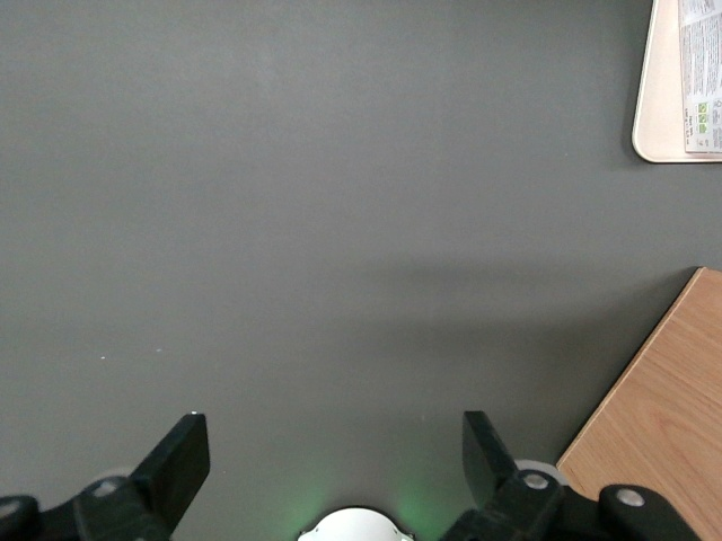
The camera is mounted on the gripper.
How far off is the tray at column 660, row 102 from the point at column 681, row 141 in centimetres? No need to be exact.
6
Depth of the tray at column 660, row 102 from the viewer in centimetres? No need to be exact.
51
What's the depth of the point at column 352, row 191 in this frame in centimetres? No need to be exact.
55
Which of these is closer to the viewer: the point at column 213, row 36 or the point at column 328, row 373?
point at column 213, row 36
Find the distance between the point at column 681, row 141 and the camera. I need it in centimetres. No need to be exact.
52
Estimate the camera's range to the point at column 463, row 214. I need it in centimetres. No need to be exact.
55
